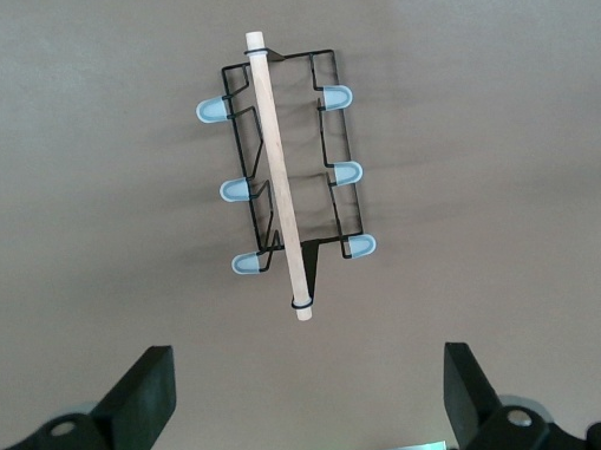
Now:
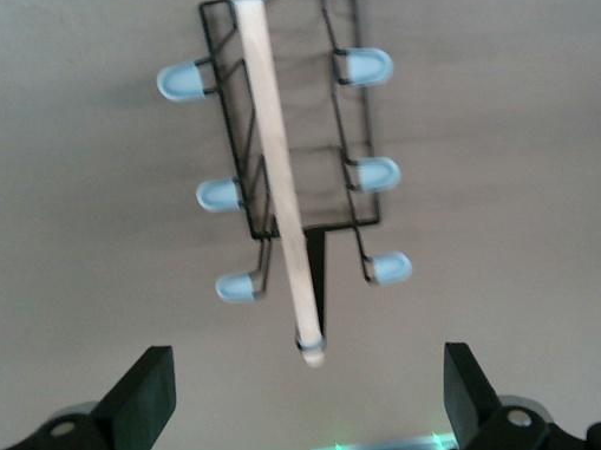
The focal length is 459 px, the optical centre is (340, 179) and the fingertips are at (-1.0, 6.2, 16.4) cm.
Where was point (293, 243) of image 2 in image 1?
[287, 220]
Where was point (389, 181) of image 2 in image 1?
[357, 178]
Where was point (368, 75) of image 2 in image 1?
[338, 103]
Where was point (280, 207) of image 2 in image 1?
[277, 192]
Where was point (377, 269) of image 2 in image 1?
[351, 245]
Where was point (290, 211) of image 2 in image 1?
[285, 196]
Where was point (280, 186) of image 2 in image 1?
[278, 177]
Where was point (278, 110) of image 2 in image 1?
[276, 125]
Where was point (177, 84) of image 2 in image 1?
[209, 112]
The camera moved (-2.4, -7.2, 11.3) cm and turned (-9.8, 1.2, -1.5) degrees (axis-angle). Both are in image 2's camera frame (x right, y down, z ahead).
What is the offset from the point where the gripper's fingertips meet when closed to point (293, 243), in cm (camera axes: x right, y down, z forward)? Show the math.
Match in image 1: (287, 220)
Lens distortion: small
Corrected for the turn = (287, 220) rotated by (9.8, -1.2, 1.5) degrees = (277, 140)
Shift in y = 140 - 243 = -103 px
Pixels from centre = 140 - 179 = -39 px
Depth = (focal length * move down - pixels from centre * move ahead) / shift = (459 * (-7.2) - (-39) * 11.3) / (-103) = (-3304.8 - (-440.7)) / (-103) = -2864.1 / (-103) = 27.8 cm
Right of the camera = (x - centre x) * depth / focal length = (293 - 340) * 27.8 / 459 = -2.8 cm
Down from the camera = (y - centre y) * depth / focal length = (243 - 179) * 27.8 / 459 = 3.9 cm
Offset = (right, down, depth) - fingertips = (-2.8, 3.9, 27.8) - (-1.0, 6.2, 16.4) = (-1.8, -2.3, 11.4) cm
Between the fingers? no
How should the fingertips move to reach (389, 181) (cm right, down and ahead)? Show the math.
Match in image 1: (357, 178)
Lens distortion: small
Corrected for the turn = (357, 178) rotated by (9.8, -1.2, 1.5) degrees = (349, 99)
Shift in y = 99 - 181 = -82 px
Pixels from centre = 99 - 179 = -80 px
Depth = (focal length * move down - pixels from centre * move ahead) / shift = (459 * (-7.2) - (-80) * 11.3) / (-82) = (-3304.8 - (-904)) / (-82) = -2400.8 / (-82) = 29.3 cm
Right of the camera = (x - centre x) * depth / focal length = (389 - 340) * 29.3 / 459 = 3.1 cm
Down from the camera = (y - centre y) * depth / focal length = (181 - 179) * 29.3 / 459 = 0.1 cm
Offset = (right, down, depth) - fingertips = (3.1, 0.1, 29.3) - (-1.0, 6.2, 16.4) = (4.1, -6.1, 12.9) cm
Between the fingers? no
